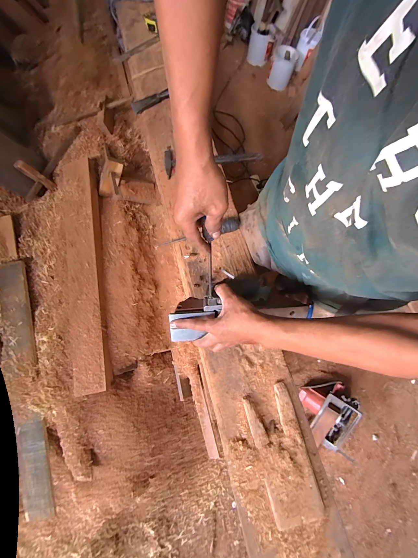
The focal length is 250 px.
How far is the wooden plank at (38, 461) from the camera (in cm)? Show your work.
Opposite edges: (30, 416), (42, 520)
Real size ≈ 31.0 cm
Apparent size = √((42 - 30)² + (520 - 416)²) = 105 px
Distance from the camera = focal length · real size / apparent size = 250 · 31.0 / 105 = 73.8 cm
